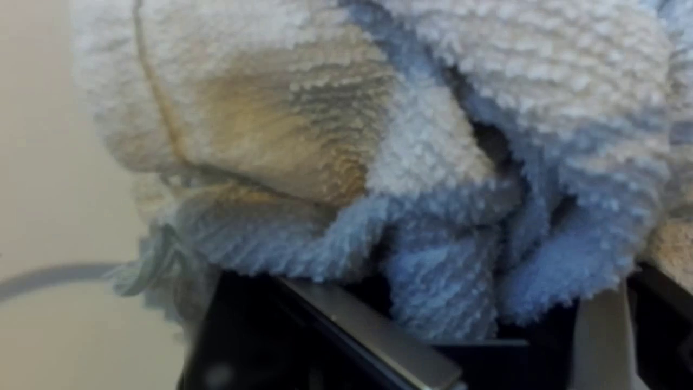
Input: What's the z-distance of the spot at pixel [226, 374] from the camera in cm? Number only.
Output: 7.8
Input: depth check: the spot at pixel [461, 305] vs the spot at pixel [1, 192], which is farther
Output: spot at pixel [1, 192]
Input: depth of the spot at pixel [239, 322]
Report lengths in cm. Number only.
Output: 8.6
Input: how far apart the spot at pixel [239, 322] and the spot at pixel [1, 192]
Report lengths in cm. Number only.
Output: 9.0
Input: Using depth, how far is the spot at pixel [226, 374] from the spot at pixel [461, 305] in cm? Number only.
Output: 5.0
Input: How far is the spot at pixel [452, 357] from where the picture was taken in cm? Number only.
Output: 7.8
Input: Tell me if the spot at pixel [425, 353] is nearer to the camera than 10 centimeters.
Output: Yes
